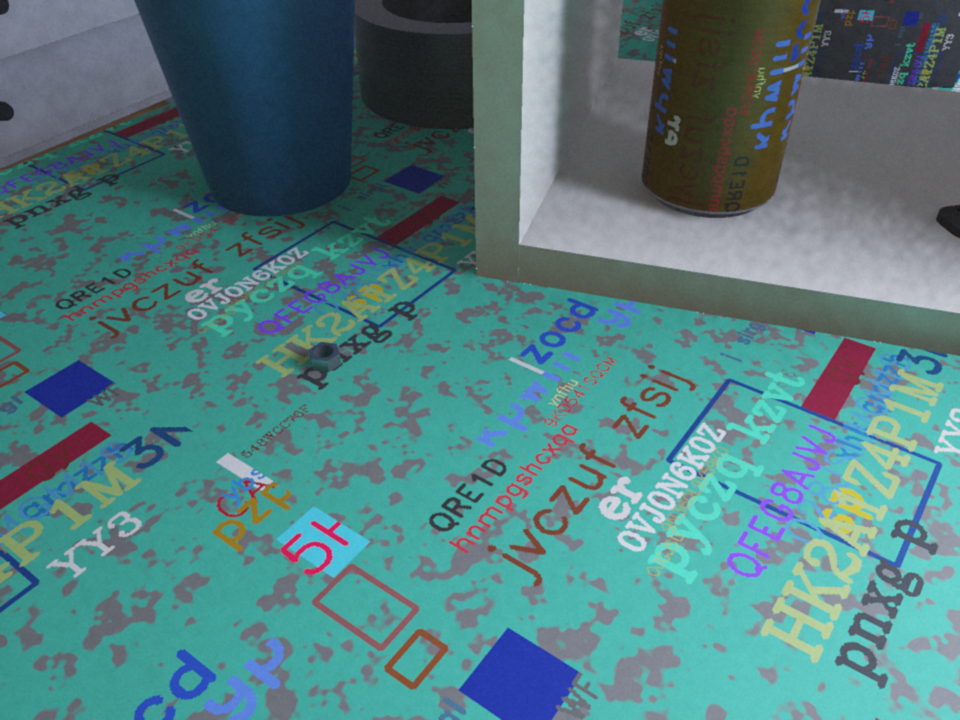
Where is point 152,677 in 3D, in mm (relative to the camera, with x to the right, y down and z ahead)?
(-77, 75, 198)

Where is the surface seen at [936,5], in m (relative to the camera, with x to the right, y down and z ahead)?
(0.239, -0.186, 0.439)

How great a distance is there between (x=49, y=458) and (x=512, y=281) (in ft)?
0.56

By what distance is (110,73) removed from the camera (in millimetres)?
1332

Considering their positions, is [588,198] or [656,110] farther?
[588,198]

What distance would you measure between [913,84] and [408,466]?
1.269ft

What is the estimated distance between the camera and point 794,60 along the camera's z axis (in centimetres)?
28.8

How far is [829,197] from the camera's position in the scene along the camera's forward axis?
337 millimetres

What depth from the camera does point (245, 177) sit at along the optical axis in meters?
0.35

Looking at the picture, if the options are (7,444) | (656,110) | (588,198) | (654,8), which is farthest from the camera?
(654,8)

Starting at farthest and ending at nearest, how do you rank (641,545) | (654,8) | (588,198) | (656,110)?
(654,8) → (588,198) → (656,110) → (641,545)

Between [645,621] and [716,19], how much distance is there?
7.64 inches

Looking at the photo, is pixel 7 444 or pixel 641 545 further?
pixel 7 444

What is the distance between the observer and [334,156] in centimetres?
36.1

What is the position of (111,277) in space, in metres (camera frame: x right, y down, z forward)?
(-0.144, -0.032, 0.329)

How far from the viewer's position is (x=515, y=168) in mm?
293

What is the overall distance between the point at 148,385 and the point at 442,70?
221 millimetres

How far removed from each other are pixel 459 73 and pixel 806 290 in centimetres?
21.0

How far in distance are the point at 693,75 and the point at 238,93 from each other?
0.17m

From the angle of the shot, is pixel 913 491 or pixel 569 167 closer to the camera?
pixel 913 491

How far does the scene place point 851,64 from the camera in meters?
0.46

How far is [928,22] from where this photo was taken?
44.5cm

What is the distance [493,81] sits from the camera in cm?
27.6
